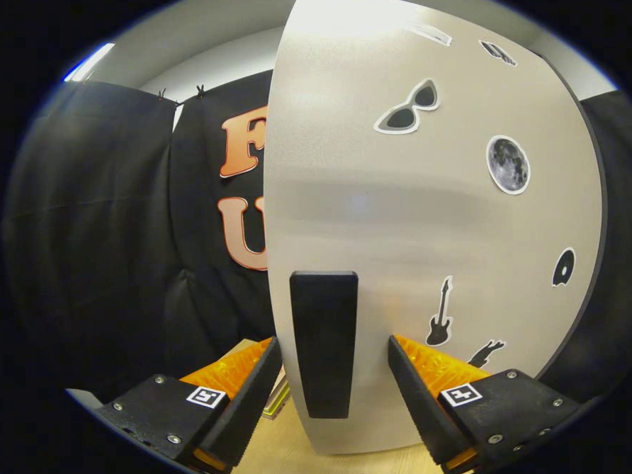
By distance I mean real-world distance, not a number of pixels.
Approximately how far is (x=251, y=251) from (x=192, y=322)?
0.495m

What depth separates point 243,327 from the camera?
0.956m

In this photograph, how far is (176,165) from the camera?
2.953 feet

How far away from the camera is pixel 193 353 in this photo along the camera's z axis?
32.83 inches

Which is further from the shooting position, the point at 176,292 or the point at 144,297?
the point at 176,292

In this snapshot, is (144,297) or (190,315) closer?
(144,297)

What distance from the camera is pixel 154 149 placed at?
831 millimetres

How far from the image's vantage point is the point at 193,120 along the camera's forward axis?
902mm

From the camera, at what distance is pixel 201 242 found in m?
0.931

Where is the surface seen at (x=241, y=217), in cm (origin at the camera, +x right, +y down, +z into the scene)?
(-28.9, -8.8, 86.2)

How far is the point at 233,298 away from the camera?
943 millimetres

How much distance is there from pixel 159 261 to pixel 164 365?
0.543m

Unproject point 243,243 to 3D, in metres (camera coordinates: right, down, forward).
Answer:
(-0.283, 0.027, 0.874)

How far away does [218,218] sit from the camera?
0.902m

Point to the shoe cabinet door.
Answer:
(445, 221)

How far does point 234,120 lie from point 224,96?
238 millimetres

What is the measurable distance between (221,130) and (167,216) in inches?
19.48
